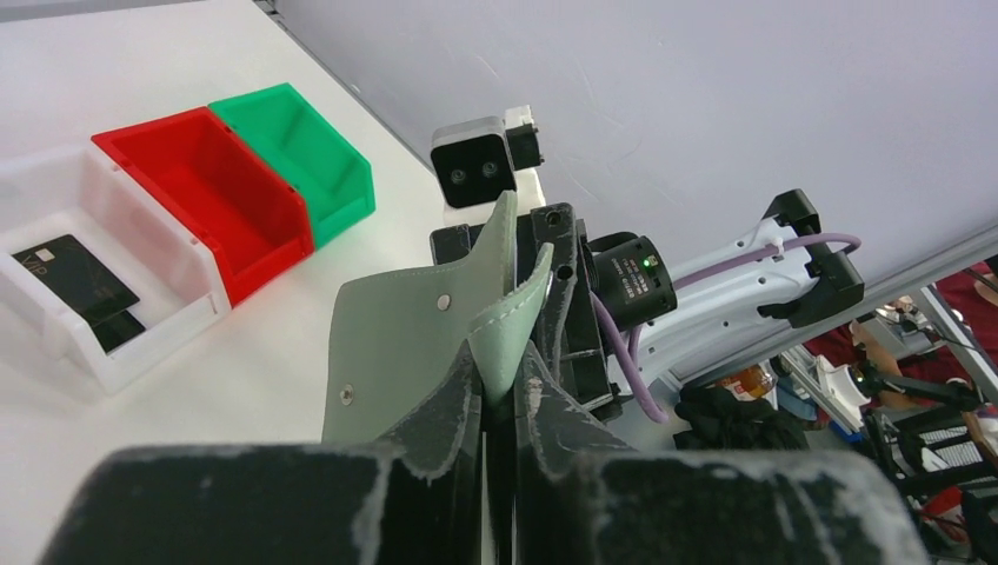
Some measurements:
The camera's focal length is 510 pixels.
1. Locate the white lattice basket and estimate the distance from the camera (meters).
No white lattice basket in view
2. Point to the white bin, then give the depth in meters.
107,366, 0.388 metres
